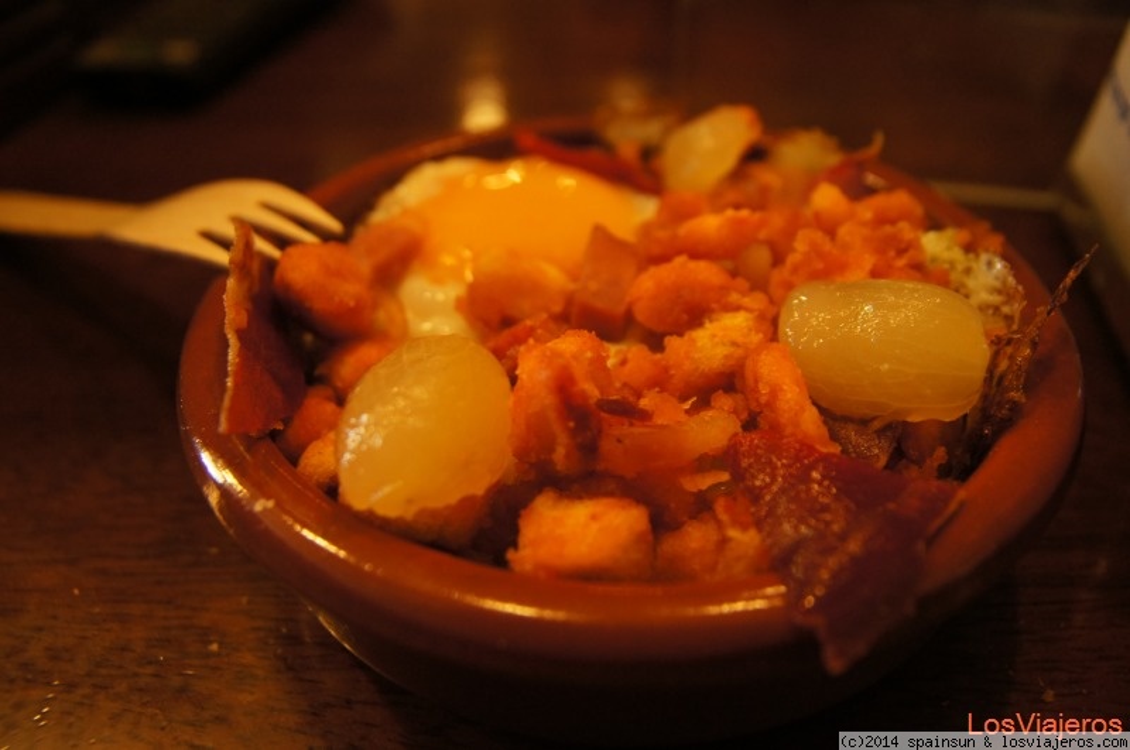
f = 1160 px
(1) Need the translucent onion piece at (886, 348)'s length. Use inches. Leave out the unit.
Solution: 1.2
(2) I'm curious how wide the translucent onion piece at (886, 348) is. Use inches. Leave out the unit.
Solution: 0.8
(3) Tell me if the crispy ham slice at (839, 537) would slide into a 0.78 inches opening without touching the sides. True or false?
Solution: false
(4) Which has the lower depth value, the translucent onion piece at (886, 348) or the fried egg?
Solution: translucent onion piece
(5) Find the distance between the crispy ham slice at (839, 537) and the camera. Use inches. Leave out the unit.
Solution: 5.9
